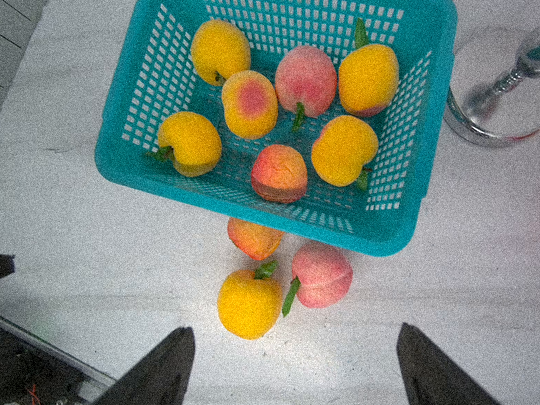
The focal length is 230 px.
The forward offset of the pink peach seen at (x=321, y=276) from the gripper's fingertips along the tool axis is fourteen centimetres.
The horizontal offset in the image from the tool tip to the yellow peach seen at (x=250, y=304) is five centimetres to the left.
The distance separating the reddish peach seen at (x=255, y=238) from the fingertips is nineteen centimetres.
